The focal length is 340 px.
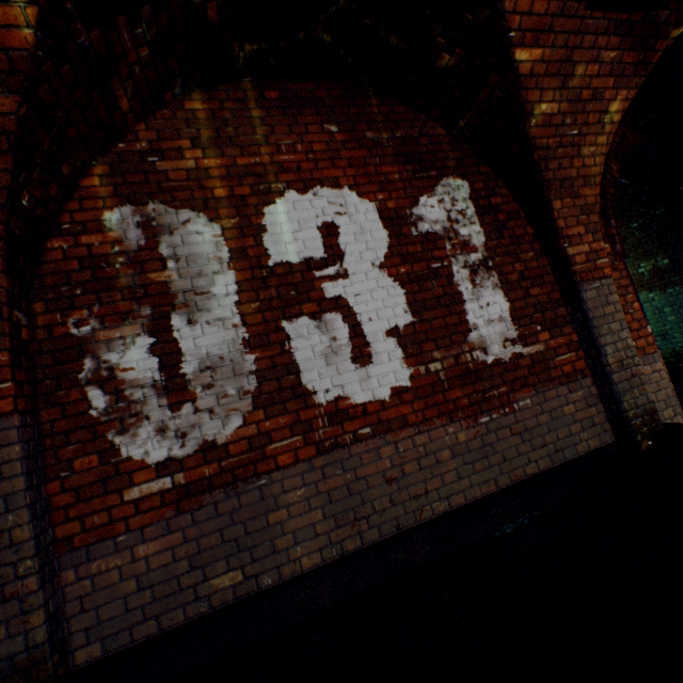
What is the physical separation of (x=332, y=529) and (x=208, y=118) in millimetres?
3492

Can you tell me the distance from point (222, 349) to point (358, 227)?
62.5 inches

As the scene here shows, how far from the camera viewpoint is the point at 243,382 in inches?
102

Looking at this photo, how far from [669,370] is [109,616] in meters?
9.57

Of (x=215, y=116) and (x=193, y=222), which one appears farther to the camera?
(x=215, y=116)

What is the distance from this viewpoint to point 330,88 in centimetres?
329

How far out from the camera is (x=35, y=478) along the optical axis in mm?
2096

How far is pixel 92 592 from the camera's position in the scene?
2.13 m

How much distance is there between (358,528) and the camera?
2.59 m

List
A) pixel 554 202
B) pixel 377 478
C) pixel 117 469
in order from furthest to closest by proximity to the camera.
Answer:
pixel 554 202
pixel 377 478
pixel 117 469

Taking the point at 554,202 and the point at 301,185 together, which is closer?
the point at 301,185

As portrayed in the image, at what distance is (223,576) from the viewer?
91.3 inches

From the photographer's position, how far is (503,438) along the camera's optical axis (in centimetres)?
304

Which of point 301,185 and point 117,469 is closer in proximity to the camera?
point 117,469

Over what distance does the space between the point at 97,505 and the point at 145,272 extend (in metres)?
1.62

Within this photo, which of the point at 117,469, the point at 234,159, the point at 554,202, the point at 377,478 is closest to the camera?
the point at 117,469

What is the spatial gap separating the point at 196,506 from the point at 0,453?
3.80 ft

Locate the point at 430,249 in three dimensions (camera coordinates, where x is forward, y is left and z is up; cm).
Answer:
(323, -84, 87)

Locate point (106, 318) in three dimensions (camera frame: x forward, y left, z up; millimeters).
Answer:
(2434, 1677, 164)

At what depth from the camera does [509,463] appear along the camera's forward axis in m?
3.01

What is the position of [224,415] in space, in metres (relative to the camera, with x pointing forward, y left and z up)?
(2.51, 0.86, -0.54)

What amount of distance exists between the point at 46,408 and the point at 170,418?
758 millimetres

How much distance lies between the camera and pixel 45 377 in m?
2.28
